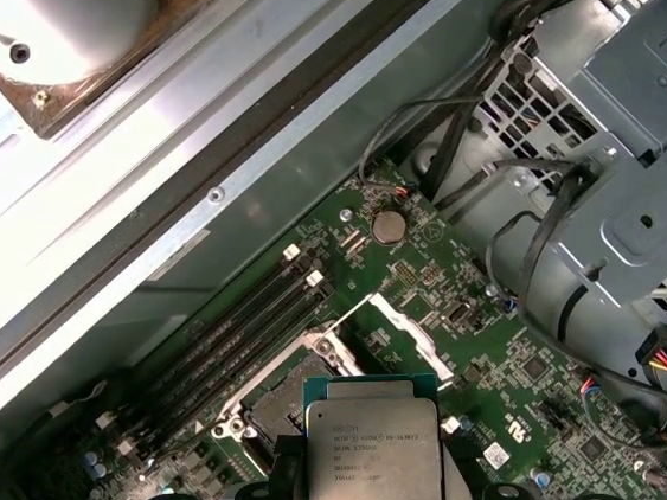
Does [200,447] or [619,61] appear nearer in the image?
[619,61]

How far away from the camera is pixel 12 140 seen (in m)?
0.321

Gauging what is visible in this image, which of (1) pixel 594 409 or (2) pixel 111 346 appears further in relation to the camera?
(1) pixel 594 409

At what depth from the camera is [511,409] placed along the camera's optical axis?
28.0cm

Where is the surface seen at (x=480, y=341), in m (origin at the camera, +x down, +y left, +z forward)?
(0.056, -0.090, 0.284)

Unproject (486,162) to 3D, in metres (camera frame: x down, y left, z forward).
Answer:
(-0.057, -0.101, 0.307)

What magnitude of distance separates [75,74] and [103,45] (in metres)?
0.028

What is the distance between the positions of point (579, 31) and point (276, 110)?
0.160 metres

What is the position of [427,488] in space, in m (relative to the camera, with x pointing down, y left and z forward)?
(0.072, -0.028, 0.139)

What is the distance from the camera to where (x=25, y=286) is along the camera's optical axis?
0.314 metres

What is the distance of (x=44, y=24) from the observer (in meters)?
0.273

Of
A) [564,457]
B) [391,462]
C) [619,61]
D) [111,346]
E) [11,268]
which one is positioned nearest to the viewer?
[391,462]

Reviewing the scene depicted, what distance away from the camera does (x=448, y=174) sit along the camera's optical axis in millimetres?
309

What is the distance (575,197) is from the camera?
22.0 cm

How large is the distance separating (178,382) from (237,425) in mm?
46

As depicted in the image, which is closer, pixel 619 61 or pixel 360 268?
pixel 619 61

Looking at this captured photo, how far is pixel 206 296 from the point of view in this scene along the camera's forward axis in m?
0.286

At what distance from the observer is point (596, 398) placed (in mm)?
278

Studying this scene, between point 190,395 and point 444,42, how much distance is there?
0.243 m

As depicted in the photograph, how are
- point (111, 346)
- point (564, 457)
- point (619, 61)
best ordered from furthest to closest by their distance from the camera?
1. point (564, 457)
2. point (111, 346)
3. point (619, 61)

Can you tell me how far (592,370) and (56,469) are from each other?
0.332 meters

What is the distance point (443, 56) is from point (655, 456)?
261 mm

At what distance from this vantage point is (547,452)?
27.7 centimetres
